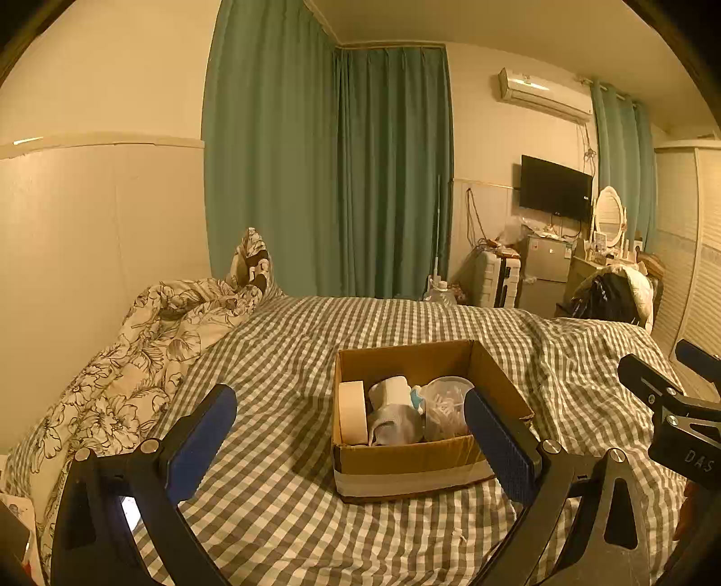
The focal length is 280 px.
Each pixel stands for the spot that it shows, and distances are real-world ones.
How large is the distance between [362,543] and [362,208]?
2.33 meters

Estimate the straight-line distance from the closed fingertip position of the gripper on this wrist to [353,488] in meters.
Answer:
0.20

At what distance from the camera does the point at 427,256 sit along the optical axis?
7.465 ft

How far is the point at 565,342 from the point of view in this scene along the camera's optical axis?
17.72 inches

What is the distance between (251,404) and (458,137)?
7.764 ft

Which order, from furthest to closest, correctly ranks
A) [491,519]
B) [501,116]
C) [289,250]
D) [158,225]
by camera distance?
[501,116] > [289,250] > [158,225] > [491,519]

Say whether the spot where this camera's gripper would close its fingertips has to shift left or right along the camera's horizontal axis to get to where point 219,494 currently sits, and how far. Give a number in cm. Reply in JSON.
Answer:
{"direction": "left", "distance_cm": 11.7}

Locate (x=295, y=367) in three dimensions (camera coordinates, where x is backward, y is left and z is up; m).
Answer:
(-0.508, 0.101, -0.111)

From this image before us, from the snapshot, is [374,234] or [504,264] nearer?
[504,264]

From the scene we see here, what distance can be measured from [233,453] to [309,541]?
12.6 cm

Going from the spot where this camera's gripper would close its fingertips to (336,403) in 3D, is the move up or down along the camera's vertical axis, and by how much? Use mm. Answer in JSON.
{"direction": "down", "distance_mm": 70}

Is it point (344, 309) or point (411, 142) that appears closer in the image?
point (344, 309)

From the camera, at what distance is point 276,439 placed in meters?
0.30

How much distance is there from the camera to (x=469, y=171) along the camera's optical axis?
1.91 m

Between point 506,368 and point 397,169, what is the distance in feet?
6.79

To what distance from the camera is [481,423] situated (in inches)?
3.61

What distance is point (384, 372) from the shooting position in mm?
410

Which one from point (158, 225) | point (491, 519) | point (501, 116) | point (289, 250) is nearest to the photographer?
point (491, 519)

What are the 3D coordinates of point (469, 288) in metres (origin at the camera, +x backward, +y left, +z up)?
(-2.184, -1.013, 0.168)

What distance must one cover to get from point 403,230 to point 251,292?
189.1cm

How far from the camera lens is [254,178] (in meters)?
1.03

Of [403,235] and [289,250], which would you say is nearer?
[289,250]

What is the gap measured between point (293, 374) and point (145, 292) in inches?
14.76

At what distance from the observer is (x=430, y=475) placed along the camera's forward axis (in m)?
0.24

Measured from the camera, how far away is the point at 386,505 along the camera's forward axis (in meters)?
0.26

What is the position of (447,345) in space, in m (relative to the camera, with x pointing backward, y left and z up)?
(-0.402, -0.149, -0.057)

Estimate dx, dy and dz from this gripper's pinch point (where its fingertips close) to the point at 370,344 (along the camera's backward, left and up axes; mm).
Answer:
(-429, -43, -39)
